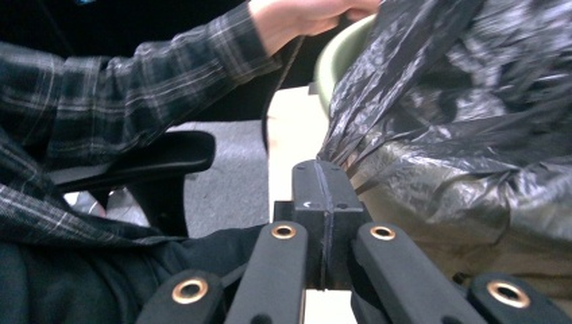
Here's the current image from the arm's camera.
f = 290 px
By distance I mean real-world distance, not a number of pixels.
Straight-line distance, the spot at pixel (181, 23) to the spot at pixel (279, 195): 99.2 centimeters.
The spot at pixel (145, 16) has a depth from the camera of 106.9 centimeters.
Looking through the camera, the spot at pixel (181, 23) is about 108.3 centimeters away.
The spot at pixel (162, 73) appears at a camera distance of 33.8 centimeters.
Looking through the camera, the spot at pixel (279, 195) is about 35.3 centimeters away.
Of the spot at pixel (89, 54) and the spot at pixel (166, 93), the one nearer the lens is the spot at pixel (166, 93).
Straight-line distance, the spot at pixel (166, 93) to the spot at pixel (89, 54): 96.1 centimeters.
distance from the spot at pixel (145, 16) to the spot at pixel (162, 73) is roughly 92.7 centimeters
